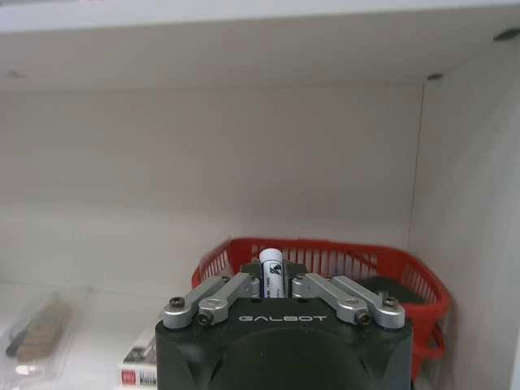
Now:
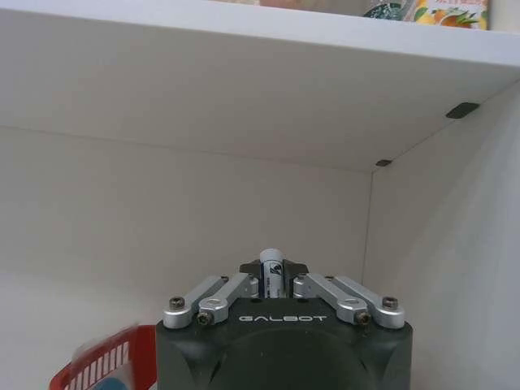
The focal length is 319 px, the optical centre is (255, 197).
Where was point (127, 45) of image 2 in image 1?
[206, 33]
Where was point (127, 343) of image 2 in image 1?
[225, 251]
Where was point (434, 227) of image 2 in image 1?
[475, 143]
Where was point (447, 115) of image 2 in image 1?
[495, 39]
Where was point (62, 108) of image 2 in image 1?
[142, 73]
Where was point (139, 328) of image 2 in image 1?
[232, 238]
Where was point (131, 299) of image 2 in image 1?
[221, 217]
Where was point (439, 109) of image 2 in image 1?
[484, 37]
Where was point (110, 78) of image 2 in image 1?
[187, 52]
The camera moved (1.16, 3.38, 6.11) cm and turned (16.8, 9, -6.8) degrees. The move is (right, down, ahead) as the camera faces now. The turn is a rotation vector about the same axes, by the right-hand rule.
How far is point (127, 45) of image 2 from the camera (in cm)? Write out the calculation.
Same point in image 1: (206, 33)
Lens distortion: small
With the camera's turn undone = (206, 33) rotated by (-16.8, -9, 6.8) degrees = (174, 128)
Shift in y = 128 − 45 = 83 px
Pixels from centre = 128 − 197 = -69 px
Depth = (focal length × move down − pixels from centre × move ahead) / shift = (319 × 3.38 − (-69) × 6.11) / 83 = (1078.22 − (-421.59)) / 83 = 1499.81 / 83 = 18.1 cm
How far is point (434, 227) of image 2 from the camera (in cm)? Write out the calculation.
Same point in image 1: (475, 143)
Lens distortion: small
With the camera's turn undone = (475, 143) rotated by (-16.8, -9, 6.8) degrees = (408, 259)
Shift in y = 259 − 227 = 32 px
Pixels from centre = 259 − 197 = 62 px
Depth = (focal length × move down − pixels from centre × move ahead) / shift = (319 × 3.38 − 62 × 6.11) / 32 = (1078.22 − 378.82) / 32 = 699.4 / 32 = 21.9 cm
